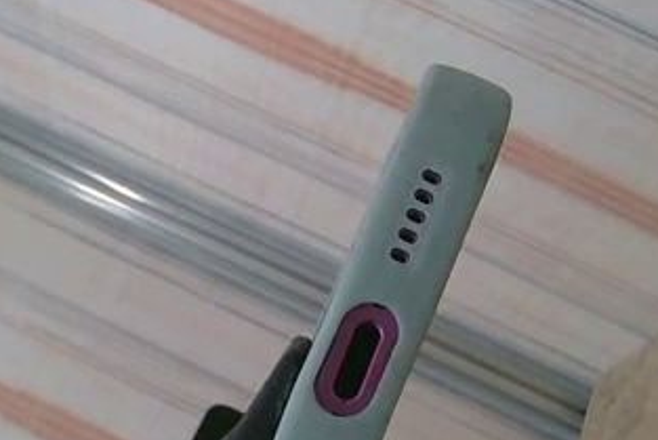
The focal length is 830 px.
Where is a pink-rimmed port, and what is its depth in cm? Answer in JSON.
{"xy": [356, 363], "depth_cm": 8.8}
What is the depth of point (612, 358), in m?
0.802
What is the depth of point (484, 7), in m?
0.544
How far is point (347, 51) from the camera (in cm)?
62.6
